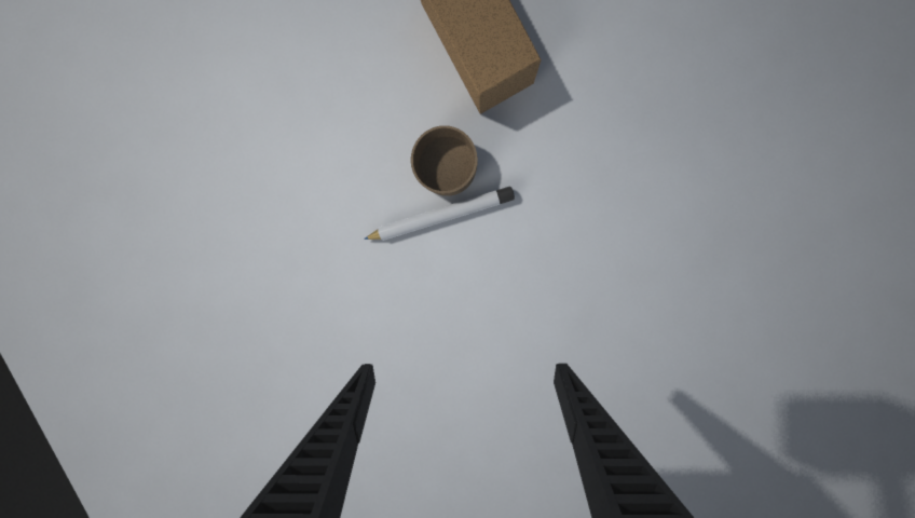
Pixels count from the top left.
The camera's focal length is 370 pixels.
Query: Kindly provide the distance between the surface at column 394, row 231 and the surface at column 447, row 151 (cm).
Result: 6.8 centimetres
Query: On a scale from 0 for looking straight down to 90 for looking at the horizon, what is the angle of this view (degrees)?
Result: 5 degrees
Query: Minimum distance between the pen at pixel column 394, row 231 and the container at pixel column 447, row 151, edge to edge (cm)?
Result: 0.6 centimetres
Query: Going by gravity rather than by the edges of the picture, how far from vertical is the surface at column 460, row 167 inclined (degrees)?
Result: 90 degrees
